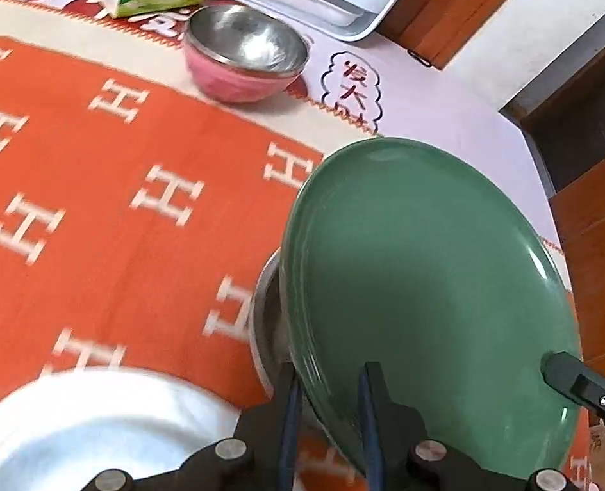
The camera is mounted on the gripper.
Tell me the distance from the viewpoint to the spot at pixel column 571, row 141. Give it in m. ~2.417 metres.
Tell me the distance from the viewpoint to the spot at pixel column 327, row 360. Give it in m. ~0.126 metres.
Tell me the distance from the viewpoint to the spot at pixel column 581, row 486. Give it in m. ~0.316 metres.
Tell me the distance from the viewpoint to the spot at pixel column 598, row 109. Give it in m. ~2.193 metres.
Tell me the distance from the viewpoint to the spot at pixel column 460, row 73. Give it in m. ~0.662 metres.
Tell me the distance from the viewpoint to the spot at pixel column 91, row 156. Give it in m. ~0.273 metres.
